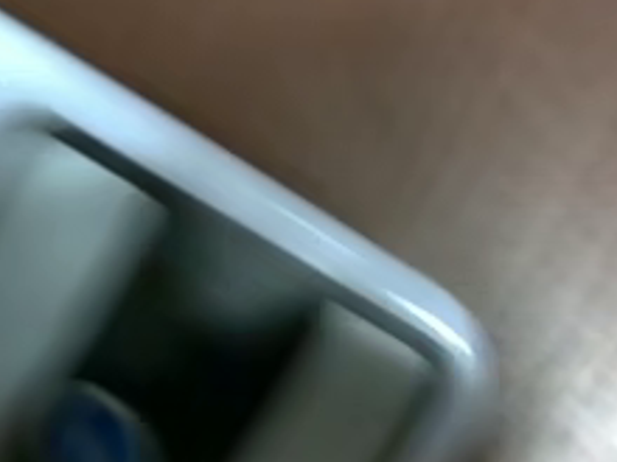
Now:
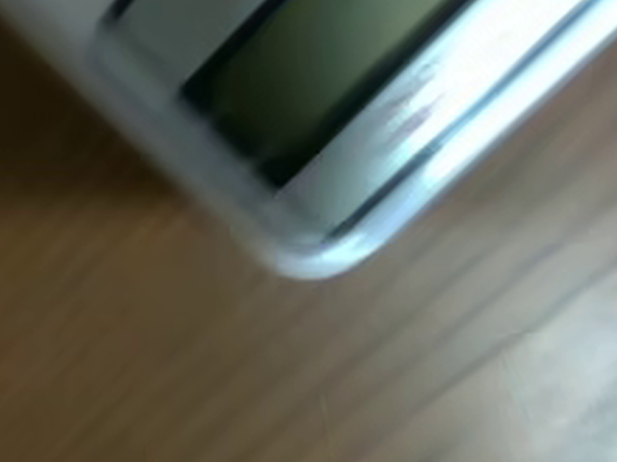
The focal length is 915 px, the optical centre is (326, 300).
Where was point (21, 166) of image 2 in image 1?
out of view
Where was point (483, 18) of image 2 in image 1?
out of view
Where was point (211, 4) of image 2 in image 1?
out of view
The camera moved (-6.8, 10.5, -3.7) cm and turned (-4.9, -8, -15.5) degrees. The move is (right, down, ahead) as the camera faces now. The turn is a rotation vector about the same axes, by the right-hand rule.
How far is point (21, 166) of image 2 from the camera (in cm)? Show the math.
Match in image 1: out of view, so can't triangulate
Depth by eye ≈ 18.1 cm
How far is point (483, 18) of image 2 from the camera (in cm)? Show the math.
Match in image 1: out of view, so can't triangulate
Depth by eye ≈ 15.6 cm
